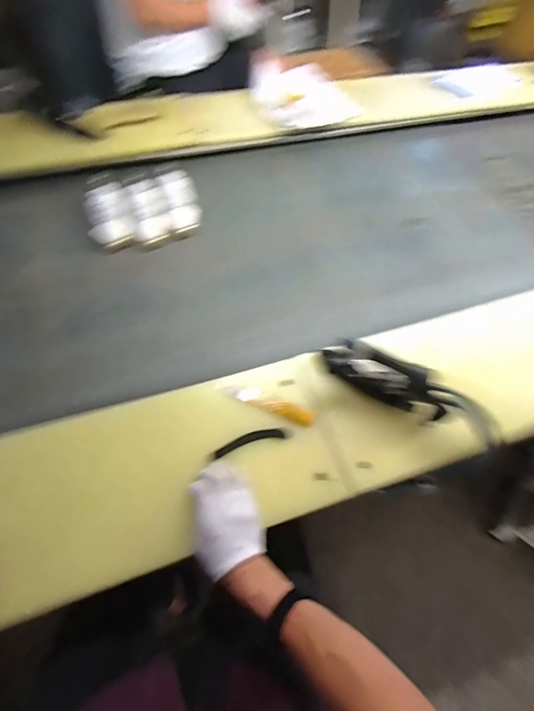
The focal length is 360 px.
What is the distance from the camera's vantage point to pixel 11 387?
2.390ft

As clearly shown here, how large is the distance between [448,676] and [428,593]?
0.674 feet

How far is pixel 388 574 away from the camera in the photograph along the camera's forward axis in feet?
4.076

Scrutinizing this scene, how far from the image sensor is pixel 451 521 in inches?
47.71

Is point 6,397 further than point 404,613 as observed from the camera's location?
No

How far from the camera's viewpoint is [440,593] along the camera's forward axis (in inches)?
45.65

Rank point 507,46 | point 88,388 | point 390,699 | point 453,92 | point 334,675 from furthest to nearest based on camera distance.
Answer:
point 507,46 → point 453,92 → point 88,388 → point 334,675 → point 390,699

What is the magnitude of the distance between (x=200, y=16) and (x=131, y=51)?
27.1cm

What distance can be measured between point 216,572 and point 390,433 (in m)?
0.344

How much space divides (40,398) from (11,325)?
16.5cm

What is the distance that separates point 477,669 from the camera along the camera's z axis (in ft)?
3.414

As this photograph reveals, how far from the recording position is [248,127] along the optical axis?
1.086m

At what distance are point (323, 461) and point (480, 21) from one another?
1965mm

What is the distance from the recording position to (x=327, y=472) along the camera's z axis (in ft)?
1.927

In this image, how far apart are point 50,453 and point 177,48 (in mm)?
1340

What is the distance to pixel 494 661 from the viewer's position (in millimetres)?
1034

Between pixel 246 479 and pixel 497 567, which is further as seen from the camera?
pixel 497 567

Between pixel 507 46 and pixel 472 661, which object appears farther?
pixel 507 46

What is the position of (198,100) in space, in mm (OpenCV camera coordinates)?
(-212, -791, 1116)

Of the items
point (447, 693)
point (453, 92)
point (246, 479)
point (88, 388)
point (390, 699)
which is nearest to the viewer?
point (390, 699)

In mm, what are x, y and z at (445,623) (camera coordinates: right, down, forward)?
(557, 839, 1127)

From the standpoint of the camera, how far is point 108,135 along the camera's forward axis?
1044 mm

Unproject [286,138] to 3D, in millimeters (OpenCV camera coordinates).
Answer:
(62, -675, 1123)
